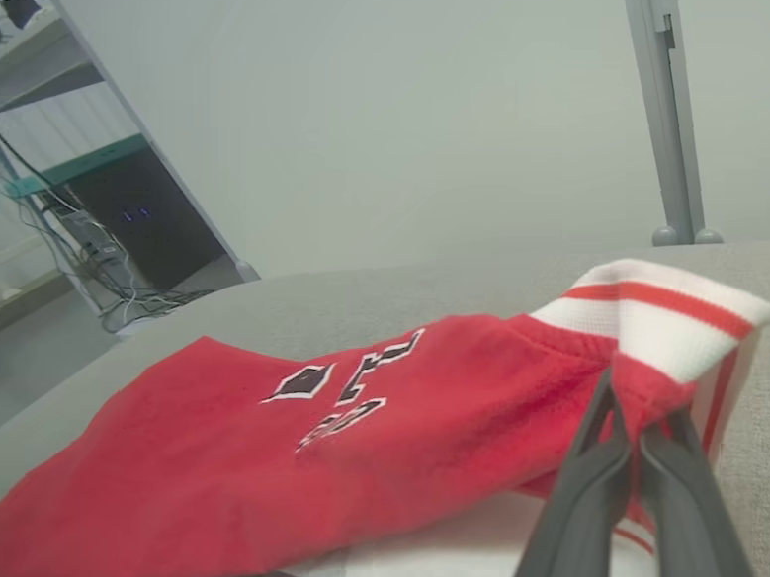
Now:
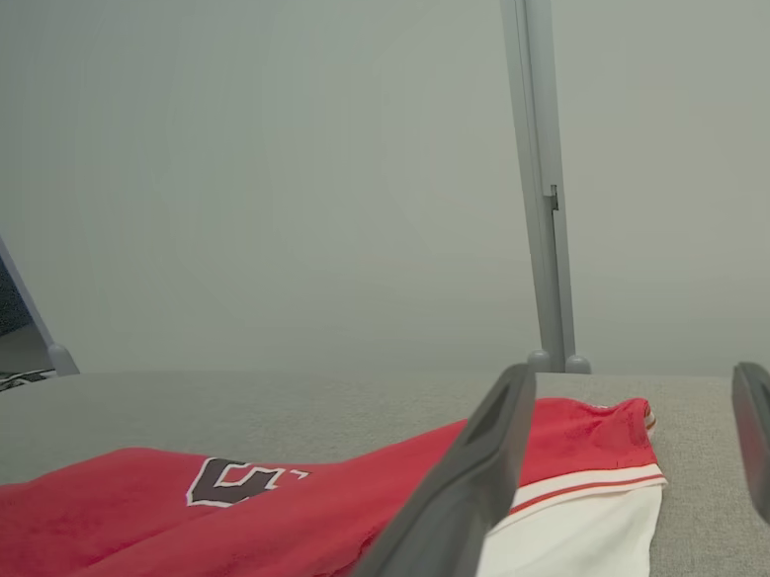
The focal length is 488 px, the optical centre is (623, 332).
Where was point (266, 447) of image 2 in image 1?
[391, 337]
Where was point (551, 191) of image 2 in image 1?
[664, 24]
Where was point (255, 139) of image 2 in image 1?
[349, 23]
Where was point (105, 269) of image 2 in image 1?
[257, 183]
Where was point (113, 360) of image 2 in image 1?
[285, 267]
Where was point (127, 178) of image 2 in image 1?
[251, 89]
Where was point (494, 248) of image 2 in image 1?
[604, 109]
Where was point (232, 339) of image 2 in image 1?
[375, 239]
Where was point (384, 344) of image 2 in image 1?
[507, 231]
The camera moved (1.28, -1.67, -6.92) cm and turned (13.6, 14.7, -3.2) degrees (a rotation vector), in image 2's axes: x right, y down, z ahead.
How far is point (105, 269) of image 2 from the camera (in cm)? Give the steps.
Same point in image 1: (257, 183)
Lens distortion: too large to triangulate
Depth by eye ≈ 82.8 cm
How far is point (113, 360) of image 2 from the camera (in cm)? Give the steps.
Same point in image 1: (285, 267)
Lens distortion: too large to triangulate
Depth by eye ≈ 90.4 cm
